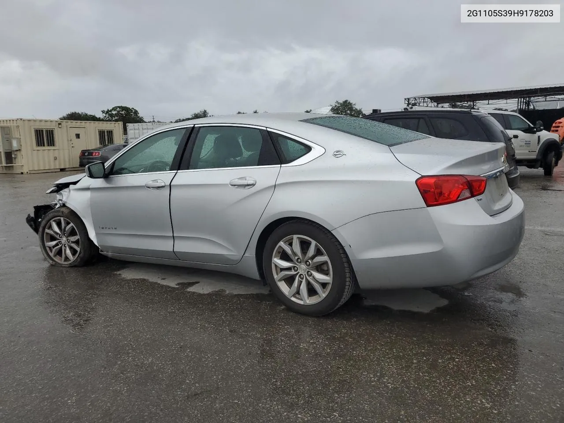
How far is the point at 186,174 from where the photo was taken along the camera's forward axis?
4137mm

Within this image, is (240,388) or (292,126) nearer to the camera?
(240,388)

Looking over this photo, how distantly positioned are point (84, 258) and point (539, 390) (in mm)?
4328

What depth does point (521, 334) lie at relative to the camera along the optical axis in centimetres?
324

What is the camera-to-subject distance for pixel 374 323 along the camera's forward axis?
350 centimetres

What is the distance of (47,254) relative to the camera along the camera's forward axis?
525cm

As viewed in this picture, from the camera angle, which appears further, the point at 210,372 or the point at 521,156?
the point at 521,156

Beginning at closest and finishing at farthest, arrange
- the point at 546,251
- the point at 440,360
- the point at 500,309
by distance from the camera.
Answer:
1. the point at 440,360
2. the point at 500,309
3. the point at 546,251

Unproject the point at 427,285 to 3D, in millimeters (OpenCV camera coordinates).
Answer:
(1004, 512, 3266)

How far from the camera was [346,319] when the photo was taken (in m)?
3.57

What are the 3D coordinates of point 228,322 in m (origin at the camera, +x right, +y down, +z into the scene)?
(-0.41, 0.84, 3.59)

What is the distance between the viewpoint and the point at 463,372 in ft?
9.16

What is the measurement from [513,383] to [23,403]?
271 cm

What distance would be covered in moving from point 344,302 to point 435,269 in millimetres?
720

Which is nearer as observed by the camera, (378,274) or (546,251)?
(378,274)

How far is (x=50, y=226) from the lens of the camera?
517 centimetres

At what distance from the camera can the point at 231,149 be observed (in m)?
4.01

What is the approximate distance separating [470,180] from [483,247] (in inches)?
17.8

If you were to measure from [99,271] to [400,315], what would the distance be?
3.19 m

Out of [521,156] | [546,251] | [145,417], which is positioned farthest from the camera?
[521,156]

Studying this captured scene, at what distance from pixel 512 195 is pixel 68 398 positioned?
349 cm

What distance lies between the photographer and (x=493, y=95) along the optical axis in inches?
1328

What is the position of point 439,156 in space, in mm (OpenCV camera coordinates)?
(1089, -381, 3264)
